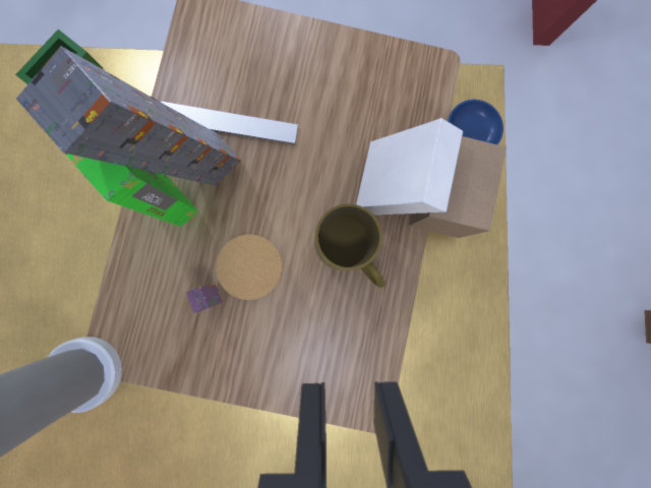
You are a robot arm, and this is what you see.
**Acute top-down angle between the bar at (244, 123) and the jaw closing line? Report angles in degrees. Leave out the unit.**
9

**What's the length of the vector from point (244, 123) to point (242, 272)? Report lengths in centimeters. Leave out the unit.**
20

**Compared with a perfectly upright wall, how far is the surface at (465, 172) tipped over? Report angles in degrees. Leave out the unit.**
90

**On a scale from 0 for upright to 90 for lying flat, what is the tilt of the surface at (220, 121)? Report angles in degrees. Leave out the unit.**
90

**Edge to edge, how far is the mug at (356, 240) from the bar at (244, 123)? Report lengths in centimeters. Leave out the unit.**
11

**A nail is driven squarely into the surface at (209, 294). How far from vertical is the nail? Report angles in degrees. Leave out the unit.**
90

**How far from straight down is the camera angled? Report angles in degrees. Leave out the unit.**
5

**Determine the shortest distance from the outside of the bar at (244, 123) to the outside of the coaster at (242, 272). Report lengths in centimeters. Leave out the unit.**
13

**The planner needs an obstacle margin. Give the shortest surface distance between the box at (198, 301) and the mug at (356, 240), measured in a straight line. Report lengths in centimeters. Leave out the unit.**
14

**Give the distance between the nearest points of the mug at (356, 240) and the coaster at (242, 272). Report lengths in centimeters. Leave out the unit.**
5

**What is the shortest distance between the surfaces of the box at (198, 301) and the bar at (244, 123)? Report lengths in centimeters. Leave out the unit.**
21

